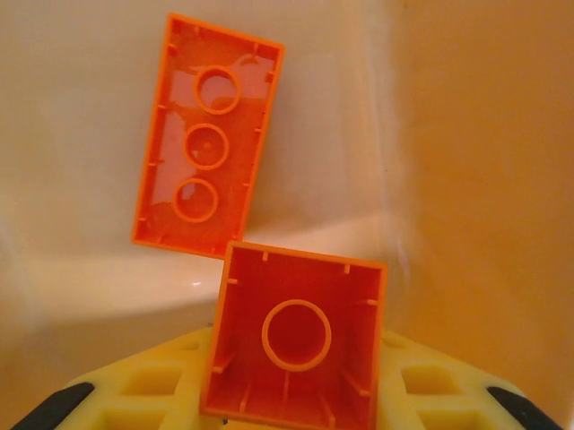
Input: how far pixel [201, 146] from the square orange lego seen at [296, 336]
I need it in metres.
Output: 0.060
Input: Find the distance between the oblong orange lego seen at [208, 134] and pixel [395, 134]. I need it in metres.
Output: 0.060
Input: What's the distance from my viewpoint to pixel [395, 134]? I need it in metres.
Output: 0.115
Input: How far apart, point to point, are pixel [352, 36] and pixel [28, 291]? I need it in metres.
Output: 0.131
